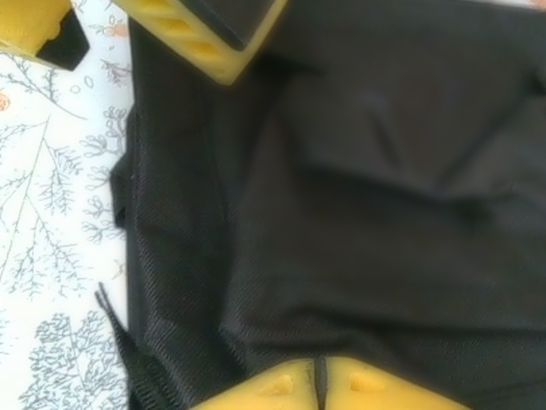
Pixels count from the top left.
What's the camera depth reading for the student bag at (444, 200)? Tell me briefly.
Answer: Maybe 223 mm.
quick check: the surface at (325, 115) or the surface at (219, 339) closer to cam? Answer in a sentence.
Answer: The surface at (219, 339) is in front.
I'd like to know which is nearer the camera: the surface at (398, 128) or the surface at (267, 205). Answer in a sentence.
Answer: It looks like the surface at (267, 205) is nearer.
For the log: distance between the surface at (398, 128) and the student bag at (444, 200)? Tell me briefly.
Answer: Around 39 mm.
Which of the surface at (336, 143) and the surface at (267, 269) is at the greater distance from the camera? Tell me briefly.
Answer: The surface at (336, 143).
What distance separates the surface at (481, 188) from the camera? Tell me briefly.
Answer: 229 mm or so.
